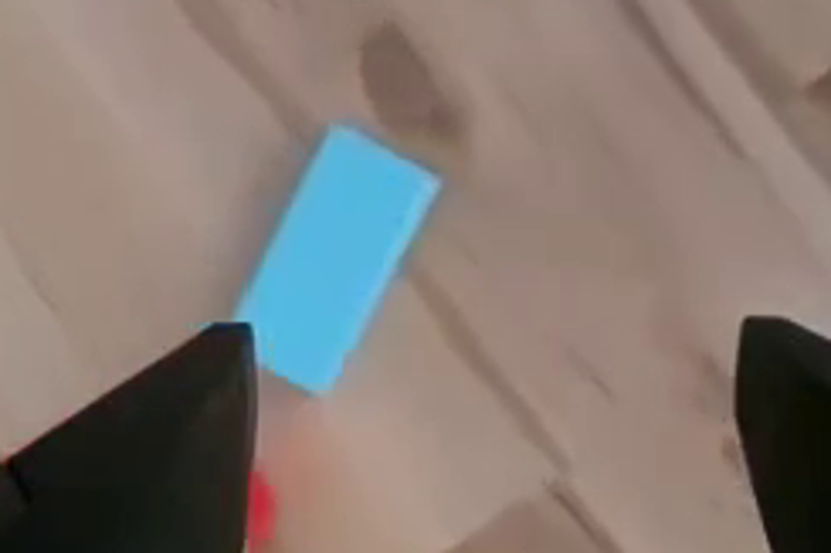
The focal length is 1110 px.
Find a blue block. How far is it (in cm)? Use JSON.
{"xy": [364, 195], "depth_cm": 27.0}
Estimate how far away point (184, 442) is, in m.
0.082
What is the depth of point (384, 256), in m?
0.268
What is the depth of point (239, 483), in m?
0.098
